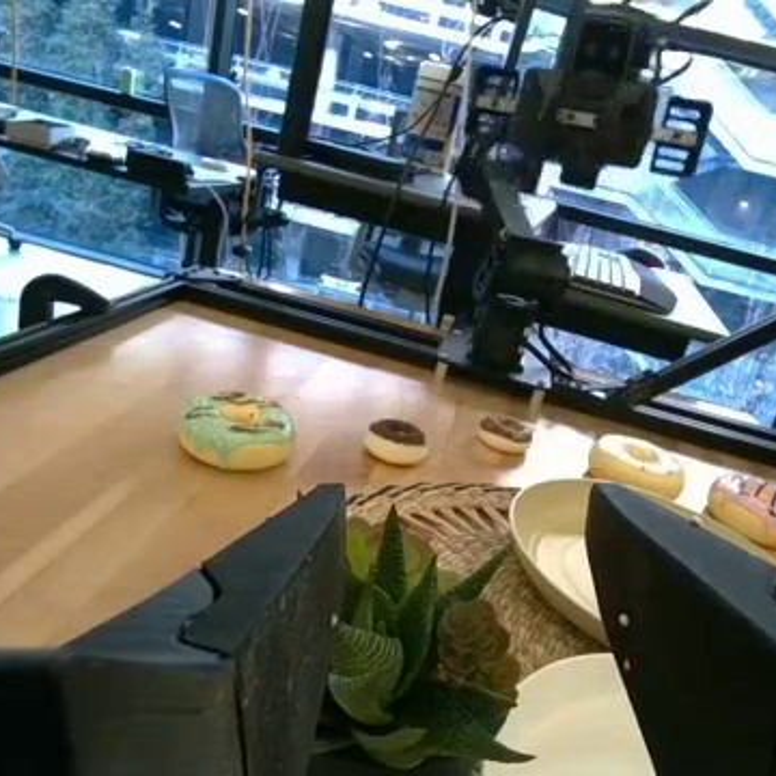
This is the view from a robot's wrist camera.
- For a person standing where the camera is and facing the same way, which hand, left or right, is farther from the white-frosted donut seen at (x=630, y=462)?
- left
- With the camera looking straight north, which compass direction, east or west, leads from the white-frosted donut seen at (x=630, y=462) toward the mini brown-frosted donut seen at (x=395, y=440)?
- west
